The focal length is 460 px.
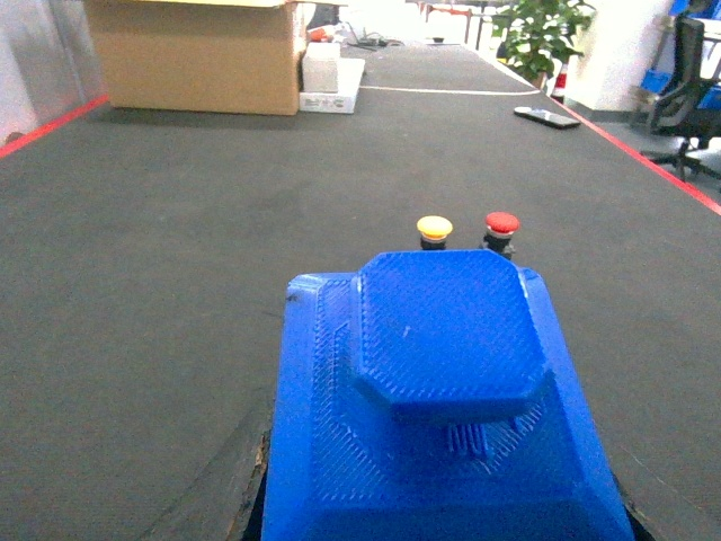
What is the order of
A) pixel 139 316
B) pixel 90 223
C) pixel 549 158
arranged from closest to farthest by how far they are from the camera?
pixel 139 316
pixel 90 223
pixel 549 158

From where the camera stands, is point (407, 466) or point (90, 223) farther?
point (90, 223)

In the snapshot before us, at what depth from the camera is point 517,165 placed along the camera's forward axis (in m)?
0.924

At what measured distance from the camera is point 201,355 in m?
0.437

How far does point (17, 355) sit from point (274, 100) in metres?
0.852

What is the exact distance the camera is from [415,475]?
0.207ft

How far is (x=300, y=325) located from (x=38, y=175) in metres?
0.921

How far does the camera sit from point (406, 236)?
65.6 cm

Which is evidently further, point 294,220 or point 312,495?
point 294,220

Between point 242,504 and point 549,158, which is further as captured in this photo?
point 549,158

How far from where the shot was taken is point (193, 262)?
0.575 m

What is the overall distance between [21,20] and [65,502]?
1.074 metres

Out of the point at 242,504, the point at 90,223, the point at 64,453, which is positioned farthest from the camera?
the point at 90,223

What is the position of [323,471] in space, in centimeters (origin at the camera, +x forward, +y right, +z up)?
(6.3, -0.7, -2.6)

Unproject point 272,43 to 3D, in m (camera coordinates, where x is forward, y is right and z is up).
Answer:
(1.028, -0.224, 0.543)

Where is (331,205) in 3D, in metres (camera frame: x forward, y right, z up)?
(0.729, -0.062, 0.122)

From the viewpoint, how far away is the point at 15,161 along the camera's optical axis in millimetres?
826

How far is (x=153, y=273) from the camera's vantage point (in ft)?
1.810

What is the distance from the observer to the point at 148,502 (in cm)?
32.2

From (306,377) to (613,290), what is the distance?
58.5 cm

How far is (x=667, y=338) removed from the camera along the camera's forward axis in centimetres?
49.0

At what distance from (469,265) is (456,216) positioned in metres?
0.658

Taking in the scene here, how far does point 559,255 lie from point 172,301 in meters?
0.501
